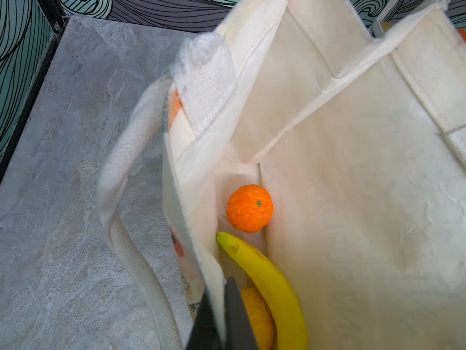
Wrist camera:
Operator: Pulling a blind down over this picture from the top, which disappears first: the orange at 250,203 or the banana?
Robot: The orange
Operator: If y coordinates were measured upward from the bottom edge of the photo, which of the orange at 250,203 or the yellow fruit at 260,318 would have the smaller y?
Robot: The yellow fruit
